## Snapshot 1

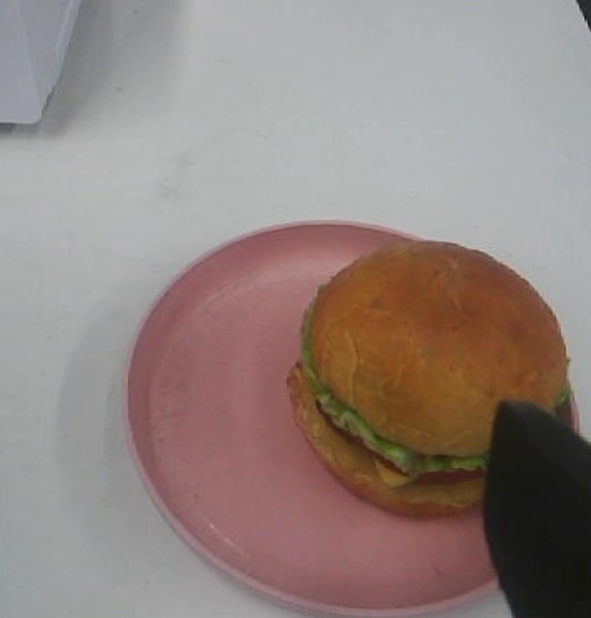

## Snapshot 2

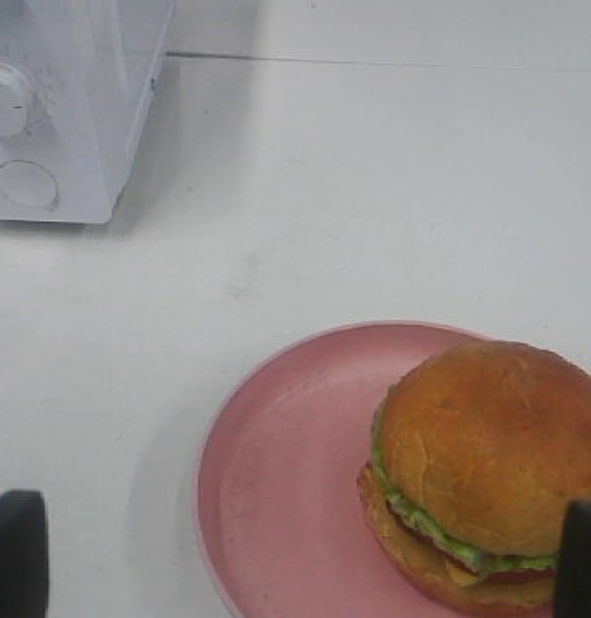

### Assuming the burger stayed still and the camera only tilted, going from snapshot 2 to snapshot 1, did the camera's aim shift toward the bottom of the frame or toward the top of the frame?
Toward the bottom of the frame

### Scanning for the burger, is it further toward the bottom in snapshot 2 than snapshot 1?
Yes

